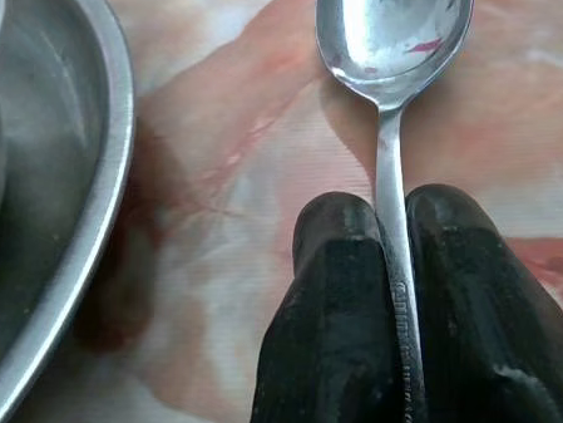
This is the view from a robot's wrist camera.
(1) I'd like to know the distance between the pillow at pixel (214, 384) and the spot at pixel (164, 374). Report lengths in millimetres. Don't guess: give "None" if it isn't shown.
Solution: None
(2) Compute the depth of the spoon in camera coordinates. Report lengths in millimetres. Don't guess: give "None" if it isn't shown.
Solution: 118
(3) Depth reading at the spot at pixel (494, 68) (millimetres)?
Solution: 129
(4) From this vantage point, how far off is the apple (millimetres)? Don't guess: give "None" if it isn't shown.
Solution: None
